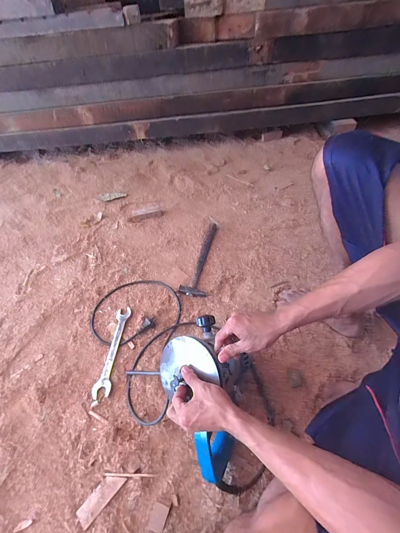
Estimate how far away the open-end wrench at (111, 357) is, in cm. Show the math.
Opposite edges: (127, 307), (95, 405)
Physical span parallel to the image plane ≈ 28.0 cm
Apparent span = √((127 - 95)² + (405 - 307)²) = 103 px
Focal length ≈ 240 px
Depth = focal length · physical span / apparent span = 240 · 28.0 / 103 = 65.2 cm
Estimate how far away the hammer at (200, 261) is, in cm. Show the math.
Opposite edges: (211, 221), (200, 297)
Physical span parallel to the image plane ≈ 26.0 cm
Apparent span = √((211 - 200)² + (297 - 221)²) = 77 px
Depth = focal length · physical span / apparent span = 240 · 26.0 / 77 = 81.0 cm
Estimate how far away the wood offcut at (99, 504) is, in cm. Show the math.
Opposite edges: (125, 478), (82, 529)
Physical span parallel to the image plane ≈ 13.5 cm
Apparent span = √((125 - 82)² + (529 - 478)²) = 67 px
Depth = focal length · physical span / apparent span = 240 · 13.5 / 67 = 48.4 cm
